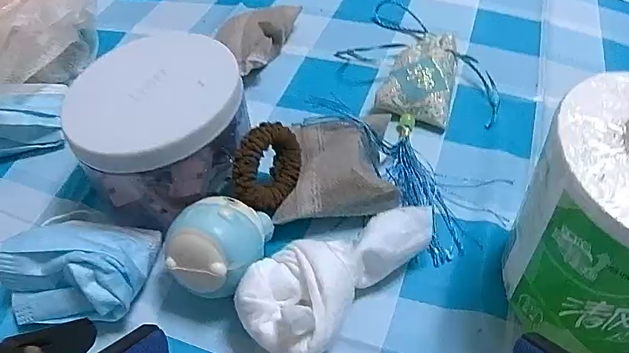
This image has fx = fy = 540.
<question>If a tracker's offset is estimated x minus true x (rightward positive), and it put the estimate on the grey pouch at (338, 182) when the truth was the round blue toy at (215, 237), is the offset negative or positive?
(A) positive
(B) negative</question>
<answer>(A) positive</answer>
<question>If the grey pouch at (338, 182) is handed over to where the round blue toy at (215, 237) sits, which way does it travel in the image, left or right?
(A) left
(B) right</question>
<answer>(A) left</answer>
